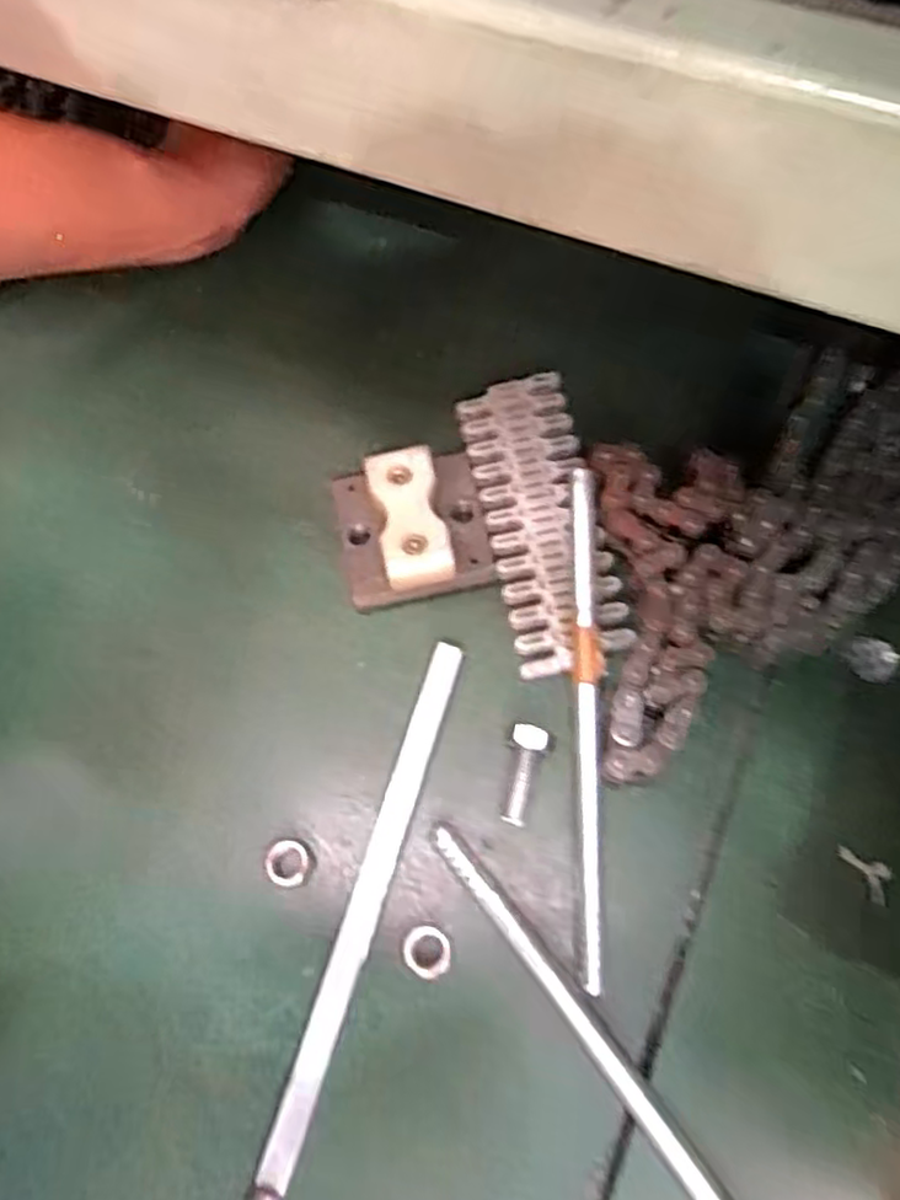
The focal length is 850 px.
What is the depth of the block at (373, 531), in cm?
39.2
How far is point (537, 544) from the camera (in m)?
0.39
